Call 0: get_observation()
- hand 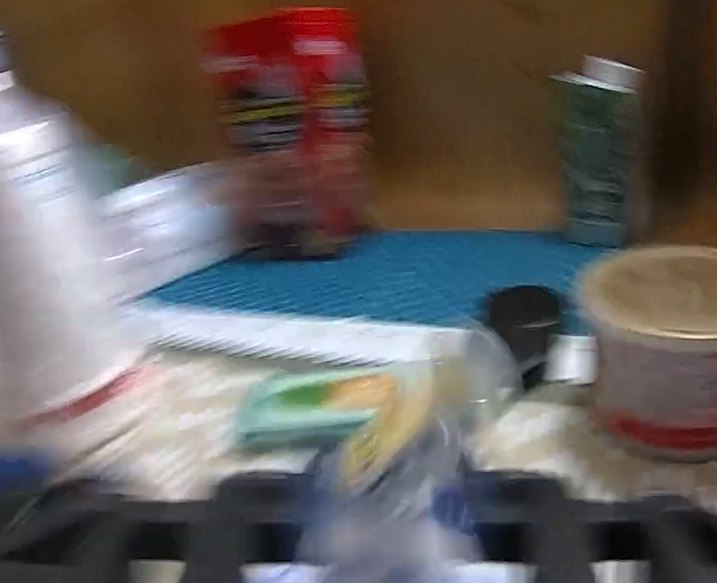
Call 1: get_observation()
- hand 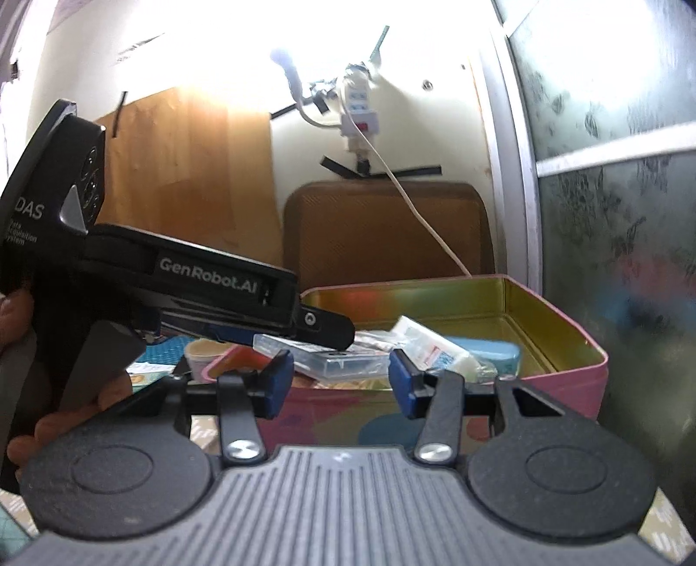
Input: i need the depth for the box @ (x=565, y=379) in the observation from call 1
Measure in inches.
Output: 6.1 inches
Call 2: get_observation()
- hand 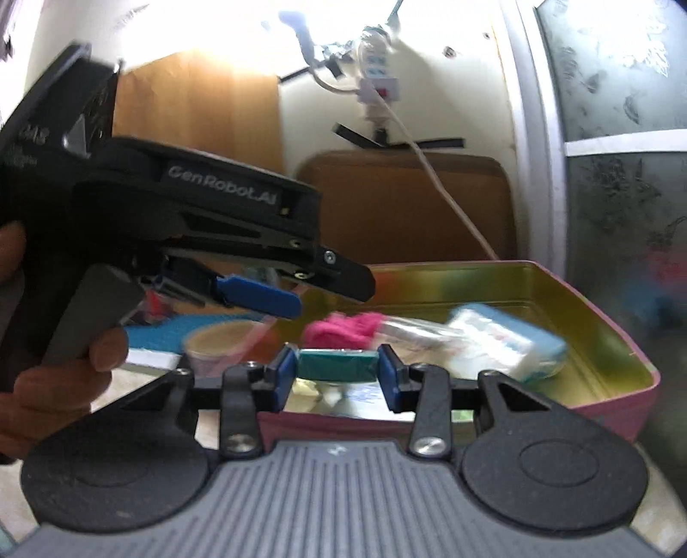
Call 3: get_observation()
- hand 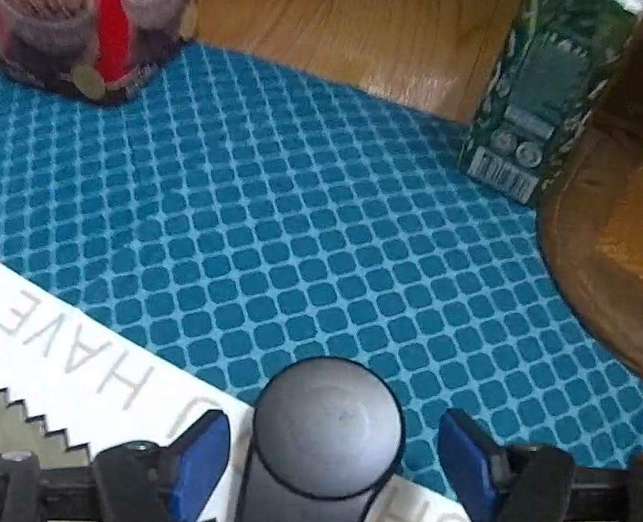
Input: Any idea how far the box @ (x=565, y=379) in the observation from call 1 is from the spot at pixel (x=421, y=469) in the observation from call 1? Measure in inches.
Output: 6.4 inches
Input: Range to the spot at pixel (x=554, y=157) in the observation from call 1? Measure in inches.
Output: 15.5 inches
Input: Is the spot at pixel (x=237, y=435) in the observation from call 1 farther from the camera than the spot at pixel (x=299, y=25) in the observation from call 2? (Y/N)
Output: N
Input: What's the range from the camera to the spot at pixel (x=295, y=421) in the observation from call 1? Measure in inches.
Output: 7.8 inches
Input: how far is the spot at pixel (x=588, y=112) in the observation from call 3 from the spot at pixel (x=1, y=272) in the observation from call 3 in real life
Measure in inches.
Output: 9.9 inches
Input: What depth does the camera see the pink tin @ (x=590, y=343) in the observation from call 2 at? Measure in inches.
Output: 8.6 inches
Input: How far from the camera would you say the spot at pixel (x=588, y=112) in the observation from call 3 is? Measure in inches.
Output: 8.4 inches
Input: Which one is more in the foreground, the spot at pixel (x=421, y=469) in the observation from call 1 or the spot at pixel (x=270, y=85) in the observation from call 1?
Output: the spot at pixel (x=421, y=469) in the observation from call 1
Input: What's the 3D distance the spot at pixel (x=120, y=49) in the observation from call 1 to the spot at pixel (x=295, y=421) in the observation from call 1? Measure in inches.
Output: 38.6 inches
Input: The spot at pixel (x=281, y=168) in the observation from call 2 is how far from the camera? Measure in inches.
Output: 20.5 inches
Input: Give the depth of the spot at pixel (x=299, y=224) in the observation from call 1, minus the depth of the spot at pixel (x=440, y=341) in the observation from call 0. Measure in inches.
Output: 10.4 inches
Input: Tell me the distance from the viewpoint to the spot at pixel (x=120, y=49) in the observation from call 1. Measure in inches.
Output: 21.8 inches
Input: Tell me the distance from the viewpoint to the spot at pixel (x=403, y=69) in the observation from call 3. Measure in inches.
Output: 11.7 inches
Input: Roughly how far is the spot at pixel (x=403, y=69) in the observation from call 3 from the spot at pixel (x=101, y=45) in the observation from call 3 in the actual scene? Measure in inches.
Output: 6.4 inches
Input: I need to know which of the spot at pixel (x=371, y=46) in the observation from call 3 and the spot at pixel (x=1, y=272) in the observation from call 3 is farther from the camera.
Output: the spot at pixel (x=371, y=46) in the observation from call 3
